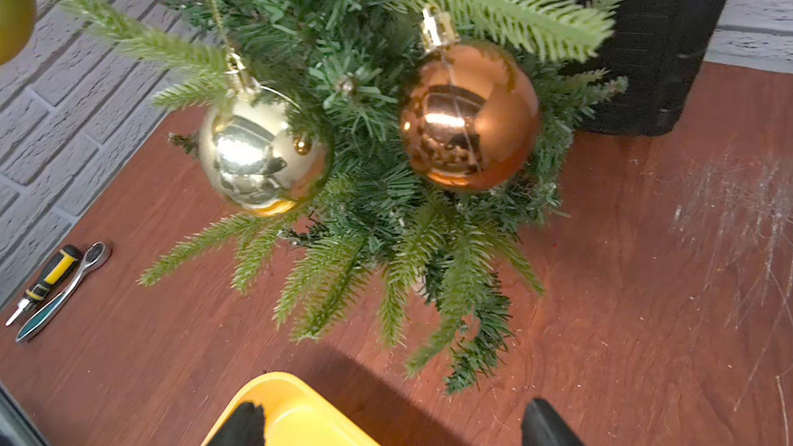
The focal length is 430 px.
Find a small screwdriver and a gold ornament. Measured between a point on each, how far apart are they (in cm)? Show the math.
Small screwdriver: pixel (66, 257), depth ≈ 60.3 cm
Gold ornament: pixel (265, 165), depth ≈ 17.5 cm
Gap across the image ≈ 42.2 cm
Depth gap = 60.3 − 17.5 = 42.8 cm
Total distance = √(gap across the image² + depth gap²) = √(42.2² + 42.8²) = 60.1 cm
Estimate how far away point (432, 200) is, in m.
0.233
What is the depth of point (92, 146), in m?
0.725
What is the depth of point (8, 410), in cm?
52.1
